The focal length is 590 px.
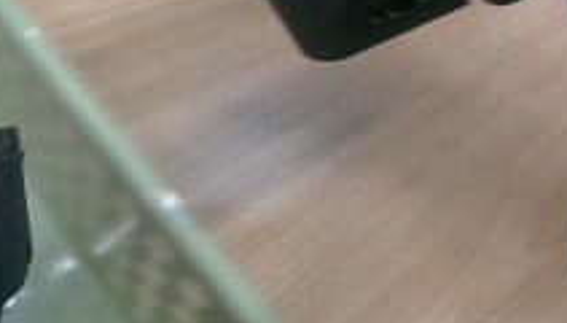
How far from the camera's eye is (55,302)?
20.3 cm

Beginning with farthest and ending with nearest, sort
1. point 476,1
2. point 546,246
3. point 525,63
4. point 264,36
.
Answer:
point 476,1 > point 525,63 > point 264,36 > point 546,246

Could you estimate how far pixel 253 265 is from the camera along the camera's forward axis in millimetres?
230

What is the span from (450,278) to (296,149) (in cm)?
8.5

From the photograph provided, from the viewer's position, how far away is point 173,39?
0.936ft

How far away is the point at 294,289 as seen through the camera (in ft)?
0.749

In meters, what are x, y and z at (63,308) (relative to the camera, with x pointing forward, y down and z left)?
(0.203, 0.051, 0.078)

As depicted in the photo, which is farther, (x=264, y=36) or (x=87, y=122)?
(x=264, y=36)

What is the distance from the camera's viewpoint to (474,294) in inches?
9.70

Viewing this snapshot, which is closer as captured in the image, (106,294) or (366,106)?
(106,294)

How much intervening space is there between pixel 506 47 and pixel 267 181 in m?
0.179

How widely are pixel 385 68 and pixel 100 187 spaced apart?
0.188 metres

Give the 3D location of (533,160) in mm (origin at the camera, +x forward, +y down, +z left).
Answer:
(297, -1, -123)

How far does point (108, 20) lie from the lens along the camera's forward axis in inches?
11.13

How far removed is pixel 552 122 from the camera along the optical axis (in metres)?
0.316

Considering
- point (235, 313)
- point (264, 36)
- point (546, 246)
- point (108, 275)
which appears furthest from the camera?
point (264, 36)

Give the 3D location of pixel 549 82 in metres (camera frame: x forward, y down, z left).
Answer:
(0.334, -0.045, -0.149)

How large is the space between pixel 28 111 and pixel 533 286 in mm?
213

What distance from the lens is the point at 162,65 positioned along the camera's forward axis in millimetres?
274

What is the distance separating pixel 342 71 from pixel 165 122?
9.8 centimetres

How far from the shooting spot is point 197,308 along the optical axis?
15.2 cm

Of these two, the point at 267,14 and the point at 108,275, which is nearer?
the point at 108,275
